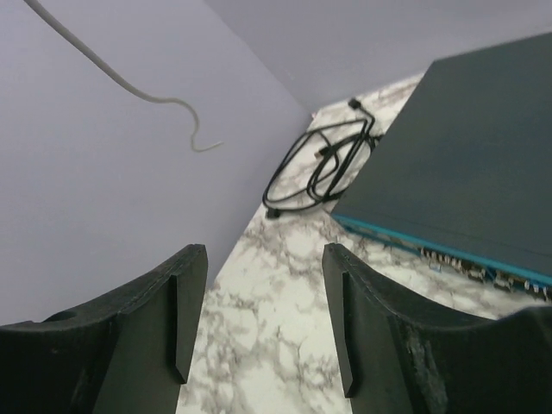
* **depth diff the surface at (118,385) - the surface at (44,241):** -48.2 cm
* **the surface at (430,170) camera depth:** 38.0 cm
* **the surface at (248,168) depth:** 76.2 cm
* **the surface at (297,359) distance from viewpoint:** 40.9 cm
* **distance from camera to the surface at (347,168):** 57.4 cm
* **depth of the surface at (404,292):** 9.0 cm
